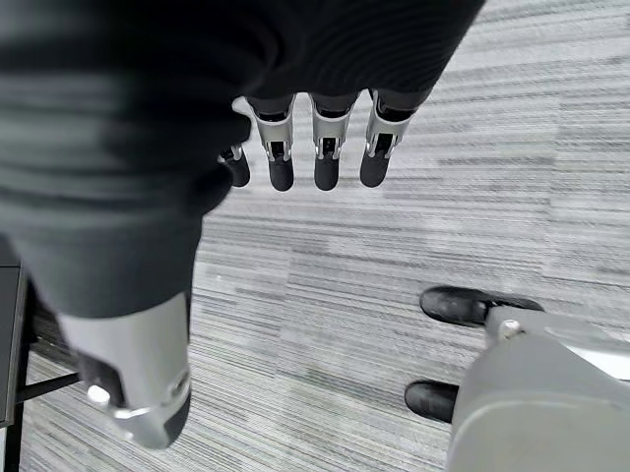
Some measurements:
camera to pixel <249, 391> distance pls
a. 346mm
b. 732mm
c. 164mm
b. 732mm
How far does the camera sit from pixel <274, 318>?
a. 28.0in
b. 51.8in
a. 28.0in
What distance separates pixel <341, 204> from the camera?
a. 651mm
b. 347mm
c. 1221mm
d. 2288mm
a. 651mm
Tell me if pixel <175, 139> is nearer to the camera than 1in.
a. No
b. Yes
a. No
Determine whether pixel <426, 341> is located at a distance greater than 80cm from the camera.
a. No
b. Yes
a. No
